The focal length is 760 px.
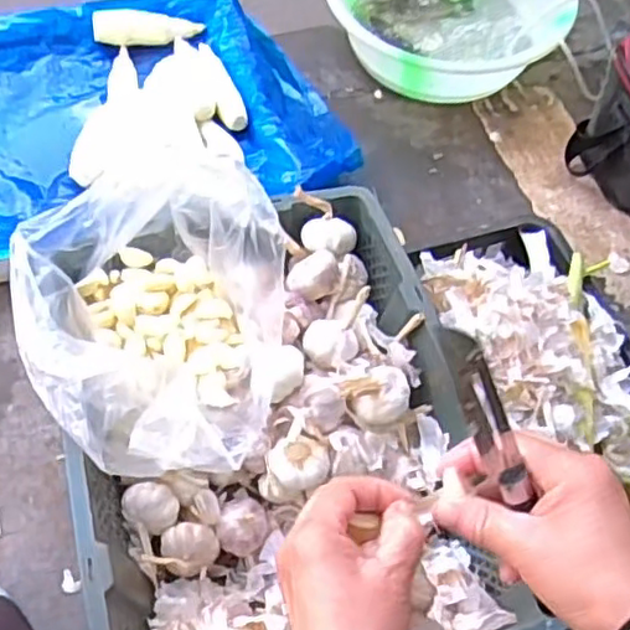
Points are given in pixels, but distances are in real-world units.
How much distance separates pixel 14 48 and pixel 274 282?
78.8cm

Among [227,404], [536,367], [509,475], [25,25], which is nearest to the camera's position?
[509,475]

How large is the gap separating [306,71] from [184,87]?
0.232 metres

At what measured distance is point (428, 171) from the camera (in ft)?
3.885

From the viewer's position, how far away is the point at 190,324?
71.4 centimetres

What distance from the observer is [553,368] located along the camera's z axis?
760 mm

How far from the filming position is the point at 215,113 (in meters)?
1.131

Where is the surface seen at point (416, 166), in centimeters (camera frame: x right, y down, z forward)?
(15.5, -22.7, 117.8)

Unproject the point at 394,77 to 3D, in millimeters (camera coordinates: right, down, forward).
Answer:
(129, -382, 1241)

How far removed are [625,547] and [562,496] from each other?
3.5 centimetres

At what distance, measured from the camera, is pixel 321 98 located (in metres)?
1.230

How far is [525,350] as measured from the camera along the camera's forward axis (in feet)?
2.500

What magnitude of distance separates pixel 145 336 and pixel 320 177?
17.86 inches

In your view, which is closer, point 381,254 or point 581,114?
point 381,254

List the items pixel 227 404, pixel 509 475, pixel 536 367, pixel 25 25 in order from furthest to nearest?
pixel 25 25
pixel 536 367
pixel 227 404
pixel 509 475

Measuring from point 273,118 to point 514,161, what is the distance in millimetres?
381

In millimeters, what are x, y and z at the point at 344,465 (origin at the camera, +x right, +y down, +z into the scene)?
(26, 136, 681)

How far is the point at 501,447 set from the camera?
36.9 centimetres

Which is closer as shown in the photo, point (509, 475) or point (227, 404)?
point (509, 475)

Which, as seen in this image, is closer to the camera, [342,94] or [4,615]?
[4,615]

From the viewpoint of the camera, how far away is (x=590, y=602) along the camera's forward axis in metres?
0.342

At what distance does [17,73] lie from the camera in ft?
3.918

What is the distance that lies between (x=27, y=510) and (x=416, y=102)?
0.852m
